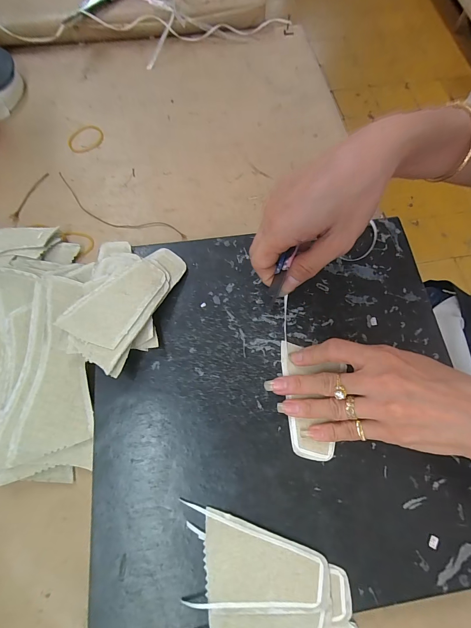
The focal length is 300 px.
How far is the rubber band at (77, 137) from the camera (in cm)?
36.7
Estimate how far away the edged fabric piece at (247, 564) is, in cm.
20.6
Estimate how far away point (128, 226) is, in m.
0.325
